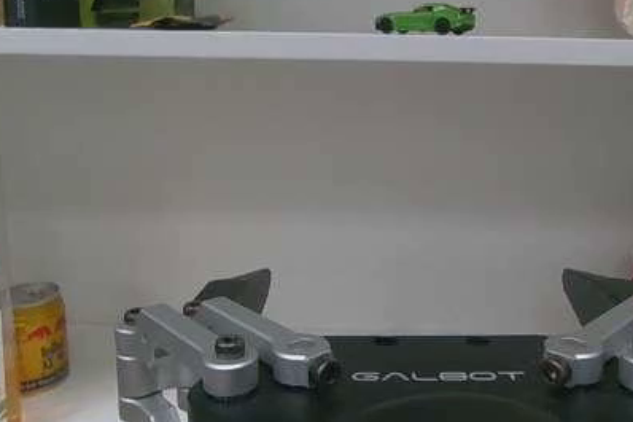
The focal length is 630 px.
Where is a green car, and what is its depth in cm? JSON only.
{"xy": [441, 18], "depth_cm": 49.0}
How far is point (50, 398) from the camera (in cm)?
59.3
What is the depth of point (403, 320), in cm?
73.5
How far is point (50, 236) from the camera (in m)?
0.722
